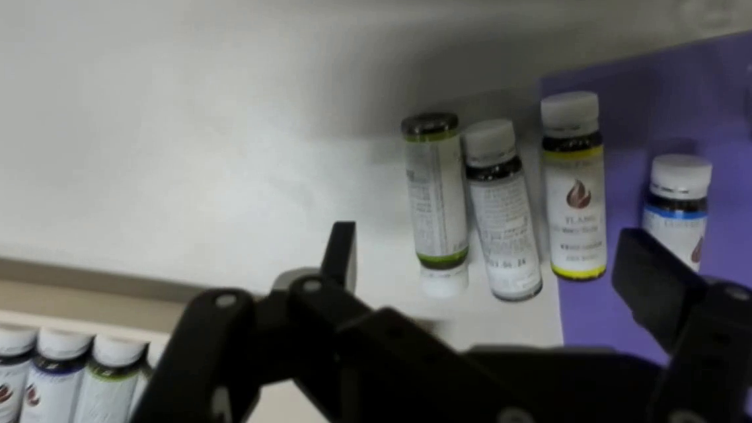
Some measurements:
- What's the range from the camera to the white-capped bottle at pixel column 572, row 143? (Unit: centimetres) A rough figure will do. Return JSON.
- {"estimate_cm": 19}
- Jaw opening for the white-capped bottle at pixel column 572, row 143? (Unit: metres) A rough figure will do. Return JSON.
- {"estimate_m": 0.02}
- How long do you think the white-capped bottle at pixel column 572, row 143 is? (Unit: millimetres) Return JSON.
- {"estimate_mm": 80}
